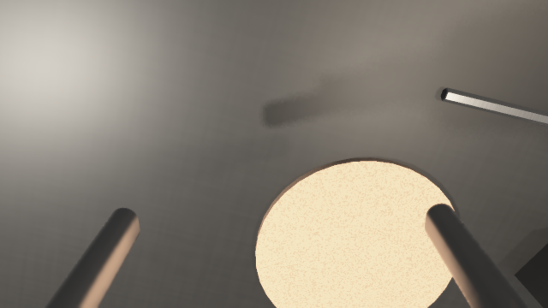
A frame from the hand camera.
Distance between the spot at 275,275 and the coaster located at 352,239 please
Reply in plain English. Around 39 mm.
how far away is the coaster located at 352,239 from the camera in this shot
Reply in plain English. Depth: 188 mm.
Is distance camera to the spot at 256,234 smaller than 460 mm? yes
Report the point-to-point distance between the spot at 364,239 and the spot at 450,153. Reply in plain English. roughly 52 mm
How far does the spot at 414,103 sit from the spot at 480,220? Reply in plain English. About 66 mm, straight-line.
